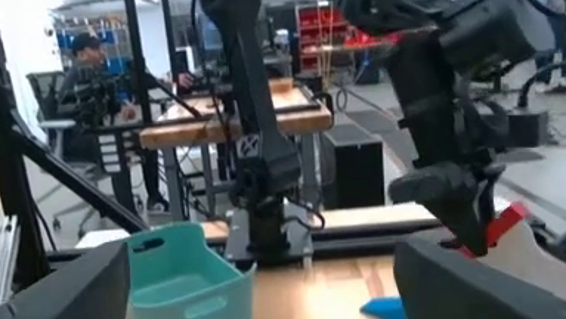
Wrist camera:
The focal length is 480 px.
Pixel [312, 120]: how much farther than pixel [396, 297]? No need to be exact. Seen from the camera, pixel [312, 120] lies further off than pixel [396, 297] by about 136 cm.
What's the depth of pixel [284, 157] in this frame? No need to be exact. Seen from the camera, pixel [284, 157] lies at a depth of 67 cm.
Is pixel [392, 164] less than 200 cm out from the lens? no
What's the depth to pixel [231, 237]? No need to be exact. Pixel [231, 237] appears at a camera distance of 74 cm.
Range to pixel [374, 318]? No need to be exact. From the viewpoint of this photo, pixel [374, 318] is 54 cm away.
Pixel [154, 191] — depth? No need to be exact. The distance between the lens and pixel [154, 191] is 214 cm.
